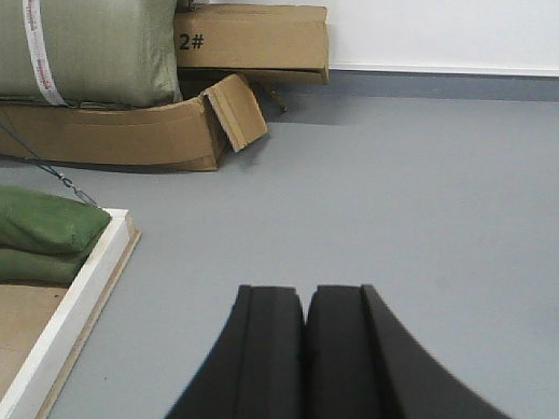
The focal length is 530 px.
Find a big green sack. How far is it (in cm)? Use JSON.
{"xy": [15, 217], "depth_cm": 124.9}
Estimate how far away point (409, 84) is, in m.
2.08
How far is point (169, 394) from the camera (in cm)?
109.4
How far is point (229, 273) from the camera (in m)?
1.36
